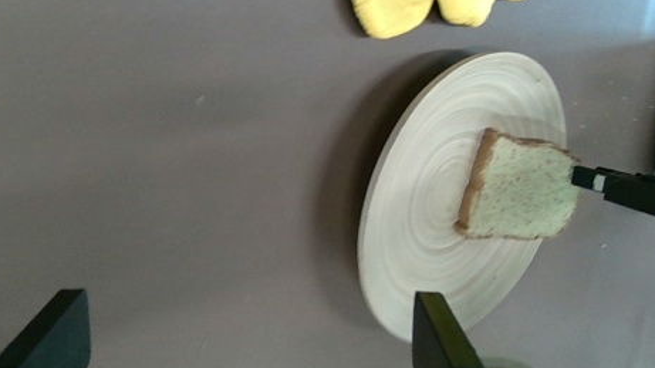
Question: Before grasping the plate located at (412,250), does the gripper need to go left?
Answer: nope

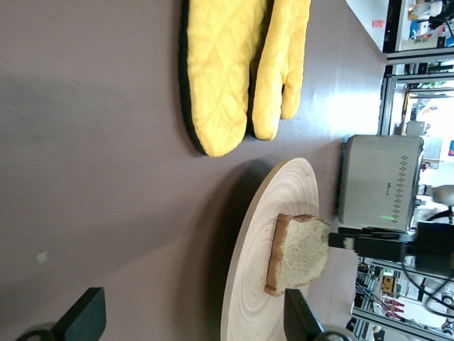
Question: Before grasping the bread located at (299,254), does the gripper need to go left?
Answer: nope

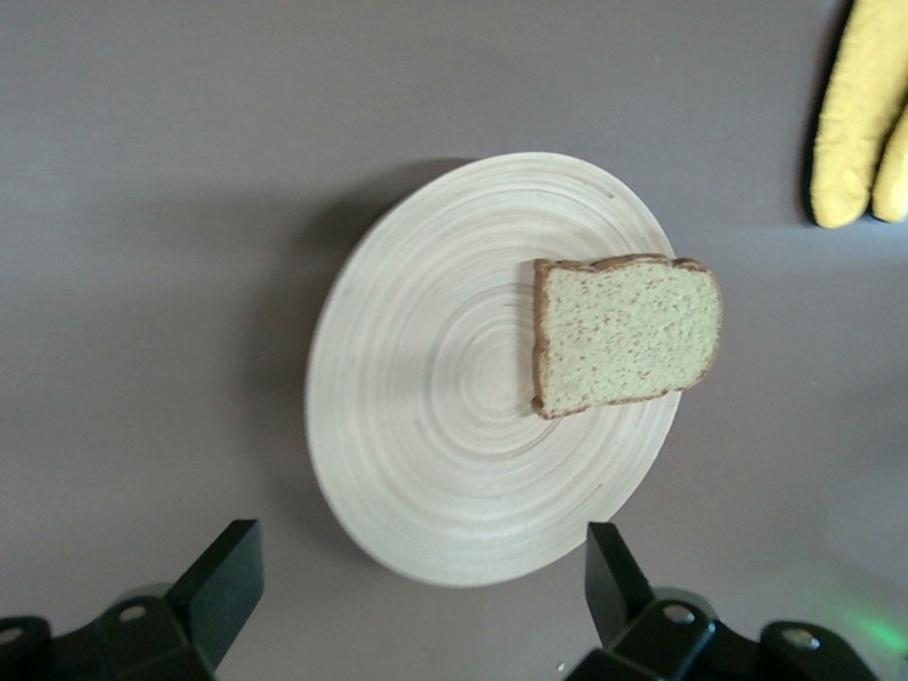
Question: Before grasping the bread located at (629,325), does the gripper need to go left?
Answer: nope

